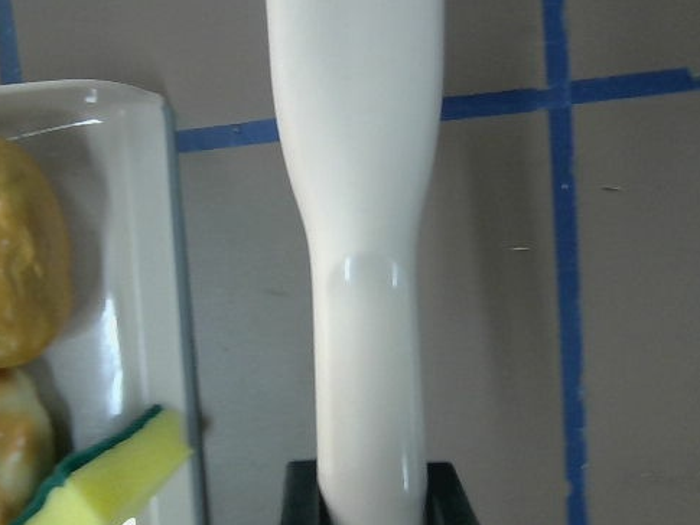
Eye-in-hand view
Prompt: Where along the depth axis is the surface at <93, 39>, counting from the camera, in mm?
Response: 290 mm

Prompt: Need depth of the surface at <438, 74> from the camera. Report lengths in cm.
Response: 15.8 cm

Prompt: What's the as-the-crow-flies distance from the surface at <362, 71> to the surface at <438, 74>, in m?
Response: 0.021 m

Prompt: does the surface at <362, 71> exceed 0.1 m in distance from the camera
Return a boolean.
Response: true

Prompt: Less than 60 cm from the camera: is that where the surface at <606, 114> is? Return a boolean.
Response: true

